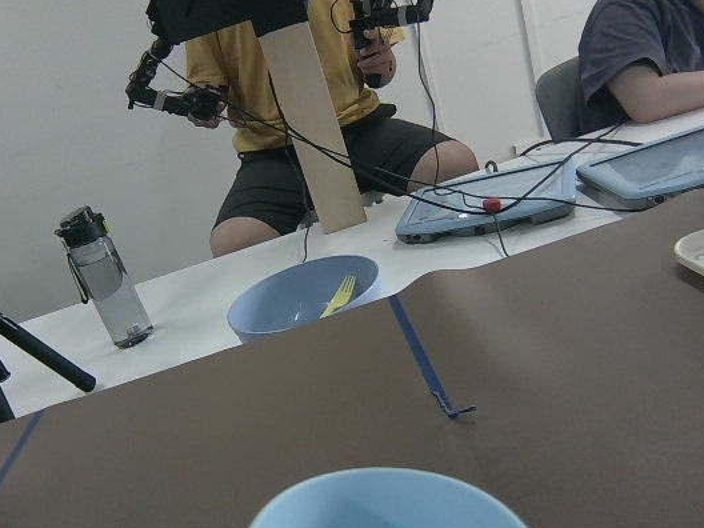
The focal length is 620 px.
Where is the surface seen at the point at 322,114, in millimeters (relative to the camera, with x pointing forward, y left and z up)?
(1175, 57, 282)

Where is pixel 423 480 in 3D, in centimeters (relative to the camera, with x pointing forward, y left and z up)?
(19.6, -2.3, -6.9)

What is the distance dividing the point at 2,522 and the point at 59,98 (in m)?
2.10

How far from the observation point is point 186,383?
24.25 inches

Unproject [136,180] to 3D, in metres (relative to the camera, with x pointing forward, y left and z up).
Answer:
(2.400, 0.835, 0.323)

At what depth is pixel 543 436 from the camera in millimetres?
404

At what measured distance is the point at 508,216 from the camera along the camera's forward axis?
0.97 meters

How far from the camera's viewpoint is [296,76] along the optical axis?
3.770 feet

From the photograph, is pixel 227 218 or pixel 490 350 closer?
pixel 490 350

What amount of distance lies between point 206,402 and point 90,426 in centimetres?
12.4

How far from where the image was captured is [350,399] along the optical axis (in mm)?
508

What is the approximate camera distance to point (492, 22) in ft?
7.98

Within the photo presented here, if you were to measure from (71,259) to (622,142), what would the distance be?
3.239 ft

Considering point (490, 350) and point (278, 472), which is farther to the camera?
point (490, 350)

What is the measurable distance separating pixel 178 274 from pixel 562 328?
96.3cm

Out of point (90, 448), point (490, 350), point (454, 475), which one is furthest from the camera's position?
point (90, 448)

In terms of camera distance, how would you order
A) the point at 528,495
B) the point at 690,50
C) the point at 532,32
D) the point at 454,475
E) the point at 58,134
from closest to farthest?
1. the point at 528,495
2. the point at 454,475
3. the point at 690,50
4. the point at 58,134
5. the point at 532,32

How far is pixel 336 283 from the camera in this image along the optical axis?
829 millimetres

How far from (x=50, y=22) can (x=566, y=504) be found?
2.39 meters

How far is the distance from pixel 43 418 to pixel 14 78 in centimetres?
198.5

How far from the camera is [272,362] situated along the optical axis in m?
0.60

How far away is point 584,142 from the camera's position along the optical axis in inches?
48.69

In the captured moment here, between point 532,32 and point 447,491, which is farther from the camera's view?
point 532,32
